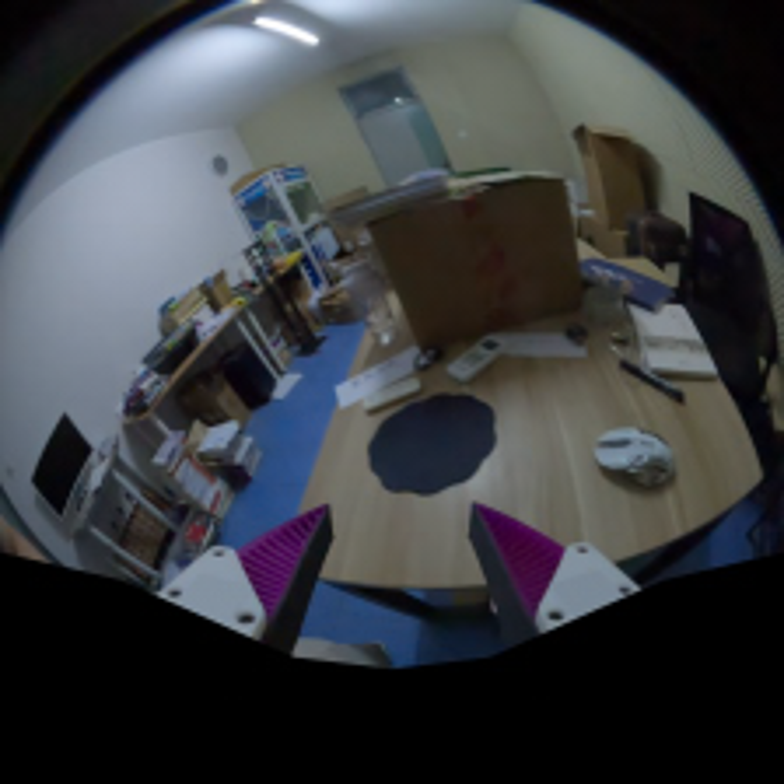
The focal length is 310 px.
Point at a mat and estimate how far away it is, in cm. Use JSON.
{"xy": [435, 442], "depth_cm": 48.4}
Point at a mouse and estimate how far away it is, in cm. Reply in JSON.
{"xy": [635, 453], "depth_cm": 28.6}
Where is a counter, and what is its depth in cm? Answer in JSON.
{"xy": [526, 439], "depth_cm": 42.1}
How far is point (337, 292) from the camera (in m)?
2.90
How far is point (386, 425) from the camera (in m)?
0.56
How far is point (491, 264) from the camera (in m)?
0.55
